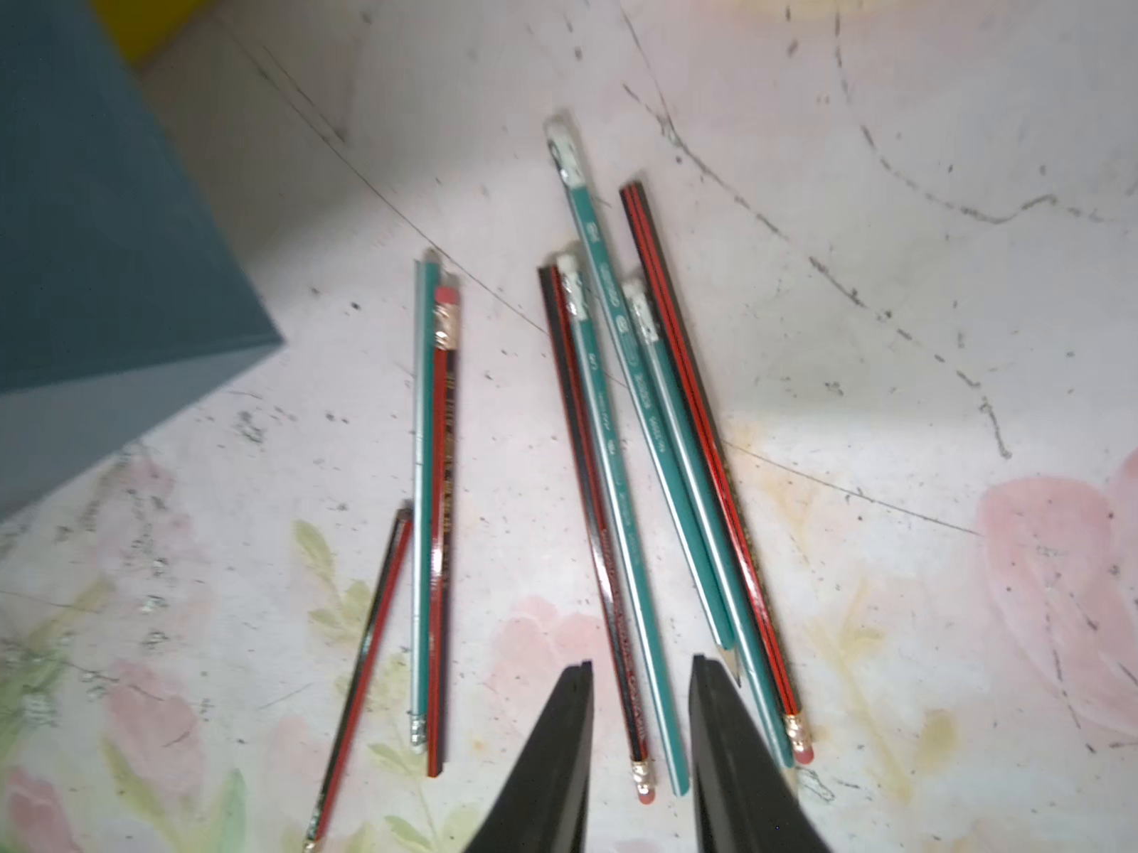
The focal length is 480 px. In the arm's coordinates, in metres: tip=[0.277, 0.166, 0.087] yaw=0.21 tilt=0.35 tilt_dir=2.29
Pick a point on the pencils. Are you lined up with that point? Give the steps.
Pencils: at (427, 517)
Going straight down, the gripper lands at: (676, 543)
Gap right in the image ≈ -0.093 m
Gap up in the image ≈ 0.002 m
Image right, in the arm's axes = (cos(yaw), sin(yaw)) = (cos(0.21), sin(0.21)) = (0.978, 0.208)
Image up, in the arm's axes = (-sin(yaw), cos(yaw)) = (-0.208, 0.978)
Move = gap right · image right + gap up · image up = -0.093 · (0.978, 0.208) + 0.002 · (-0.208, 0.978) = (-0.091, -0.017) m
Target = tip + move = (0.277, 0.166) + (-0.091, -0.017) = (0.186, 0.149) m
Distance to move = √((-0.091)² + (-0.017)²) = 0.093 m
Lined up (within 0.02 m)? 0.093 ≥ 0.02, so no
